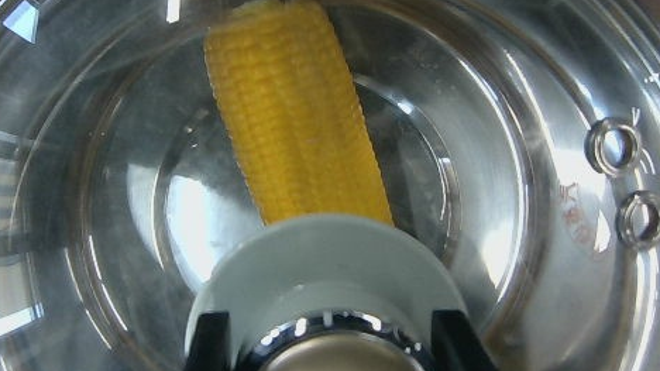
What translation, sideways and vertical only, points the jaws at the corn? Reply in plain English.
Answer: You'd go 0.008 m left and 0.047 m up.
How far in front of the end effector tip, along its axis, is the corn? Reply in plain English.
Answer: That'd be 0.076 m.
